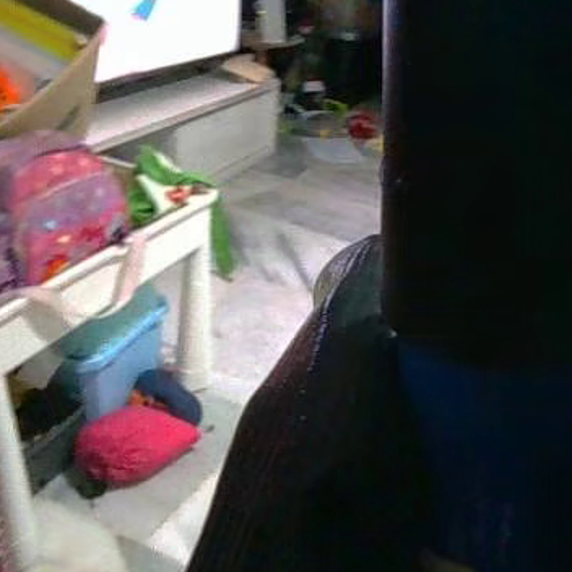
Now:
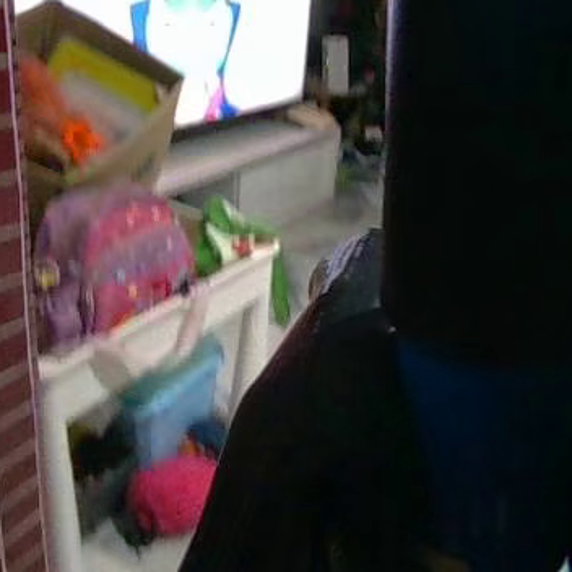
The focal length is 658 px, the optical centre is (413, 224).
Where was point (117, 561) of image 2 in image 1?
[71, 513]
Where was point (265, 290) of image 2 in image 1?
[204, 240]
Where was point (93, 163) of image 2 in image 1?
[12, 112]
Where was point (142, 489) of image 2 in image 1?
[91, 442]
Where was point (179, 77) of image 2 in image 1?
[100, 22]
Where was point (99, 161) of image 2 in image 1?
[20, 111]
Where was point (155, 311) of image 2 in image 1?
[90, 260]
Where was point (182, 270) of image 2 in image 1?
[116, 219]
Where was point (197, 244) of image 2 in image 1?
[130, 194]
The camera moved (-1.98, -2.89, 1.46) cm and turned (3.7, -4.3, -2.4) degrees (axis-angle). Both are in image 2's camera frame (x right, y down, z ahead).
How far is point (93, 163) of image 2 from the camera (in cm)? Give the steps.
Match in image 1: (12, 112)
Lens distortion: small
With the camera's turn undone = (12, 112) rotated by (-3.7, 4.3, 2.4) degrees = (84, 144)
Disparity in y = 144 - 163 = -19 px
Pixels from centre = 144 - 224 = -80 px
Depth = (focal length × move down - pixels from centre × move ahead) / disparity = (658 × (-2.89) - (-80) × 1.46) / (-19) = (-1901.62 - (-116.8)) / (-19) = -1784.82 / (-19) = 93.9 cm
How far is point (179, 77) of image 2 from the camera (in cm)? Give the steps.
Match in image 1: (100, 22)
Lens distortion: small
With the camera's turn undone = (100, 22) rotated by (-3.7, 4.3, 2.4) degrees = (171, 62)
Disparity in y = 62 - 77 = -15 px
Pixels from centre = 62 - 224 = -162 px
Depth = (focal length × move down - pixels from centre × move ahead) / disparity = (658 × (-2.89) - (-162) × 1.46) / (-15) = (-1901.62 - (-236.52)) / (-15) = -1665.1 / (-15) = 111.0 cm
